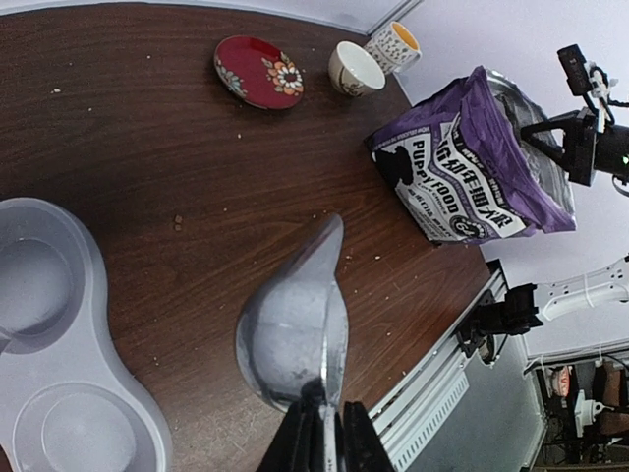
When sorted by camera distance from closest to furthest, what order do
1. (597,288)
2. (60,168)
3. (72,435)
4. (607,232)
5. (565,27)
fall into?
(72,435)
(60,168)
(597,288)
(565,27)
(607,232)

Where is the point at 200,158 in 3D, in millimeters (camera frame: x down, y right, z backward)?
(-106, -149, -376)

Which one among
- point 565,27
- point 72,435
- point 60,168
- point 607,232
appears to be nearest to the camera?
point 72,435

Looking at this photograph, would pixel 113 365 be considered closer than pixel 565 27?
Yes

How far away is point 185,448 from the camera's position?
0.875 ft

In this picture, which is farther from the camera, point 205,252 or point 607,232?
point 607,232

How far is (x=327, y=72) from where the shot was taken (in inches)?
23.22

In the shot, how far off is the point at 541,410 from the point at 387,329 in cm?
72.9

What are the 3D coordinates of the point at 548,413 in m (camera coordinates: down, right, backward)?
(0.541, 0.728, -0.804)

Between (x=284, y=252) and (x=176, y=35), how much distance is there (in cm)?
37.1

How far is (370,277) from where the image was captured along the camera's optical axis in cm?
48.7

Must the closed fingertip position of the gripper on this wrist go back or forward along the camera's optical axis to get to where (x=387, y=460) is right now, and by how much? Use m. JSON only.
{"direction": "back", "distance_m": 0.031}

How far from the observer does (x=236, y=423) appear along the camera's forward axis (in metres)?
0.307

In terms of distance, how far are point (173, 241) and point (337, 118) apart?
0.369 meters

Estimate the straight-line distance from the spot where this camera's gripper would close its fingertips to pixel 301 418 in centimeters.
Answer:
1.6

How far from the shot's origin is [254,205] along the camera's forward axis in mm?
403

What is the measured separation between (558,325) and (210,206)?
2.758ft

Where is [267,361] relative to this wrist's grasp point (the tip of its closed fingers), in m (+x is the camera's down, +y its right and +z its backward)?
(-0.018, -0.018, -0.003)

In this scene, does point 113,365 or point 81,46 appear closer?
point 113,365

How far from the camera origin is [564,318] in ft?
2.199

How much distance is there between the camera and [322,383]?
0.090 meters

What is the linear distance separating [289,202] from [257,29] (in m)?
0.353

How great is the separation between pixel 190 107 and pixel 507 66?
0.688 metres

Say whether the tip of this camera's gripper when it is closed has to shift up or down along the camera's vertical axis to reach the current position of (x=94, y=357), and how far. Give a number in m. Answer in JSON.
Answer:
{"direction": "down", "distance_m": 0.035}

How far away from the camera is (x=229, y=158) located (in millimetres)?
400

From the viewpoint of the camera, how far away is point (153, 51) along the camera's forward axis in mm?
371

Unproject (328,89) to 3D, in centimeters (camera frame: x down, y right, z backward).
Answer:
(-29.1, 1.0, -57.2)
